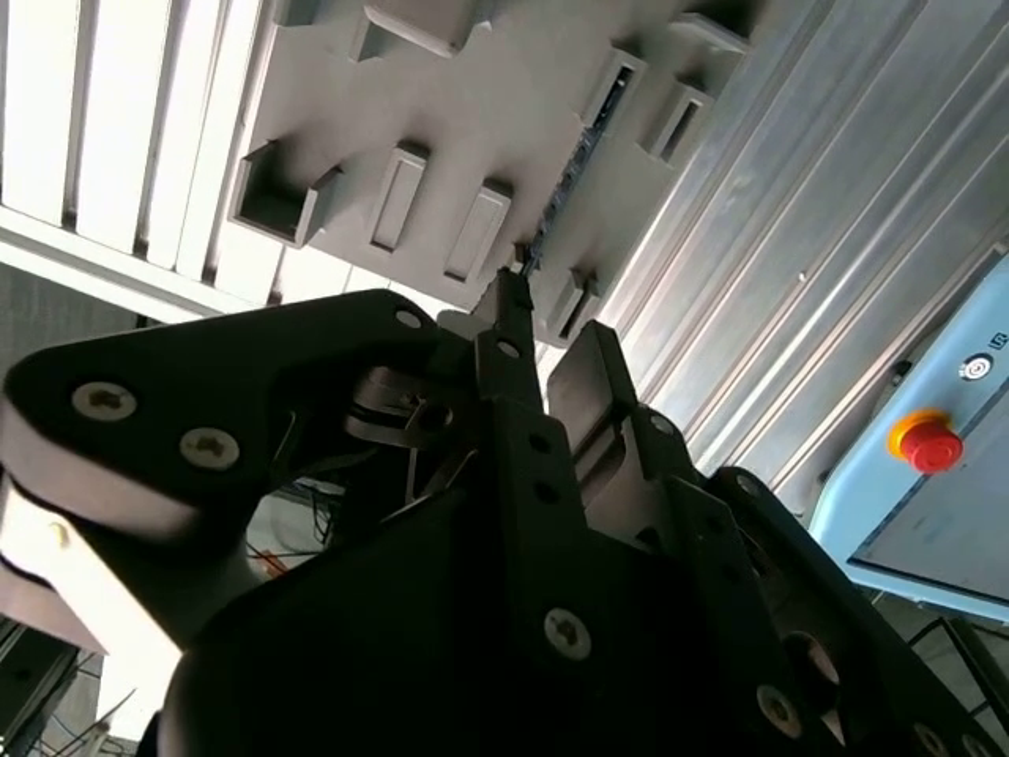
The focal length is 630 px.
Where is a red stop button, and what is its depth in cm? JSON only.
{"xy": [930, 443], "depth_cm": 34.9}
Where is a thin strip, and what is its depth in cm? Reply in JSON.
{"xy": [560, 196], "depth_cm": 33.1}
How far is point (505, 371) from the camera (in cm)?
11.6
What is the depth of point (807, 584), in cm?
10.5
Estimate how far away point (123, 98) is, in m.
0.317
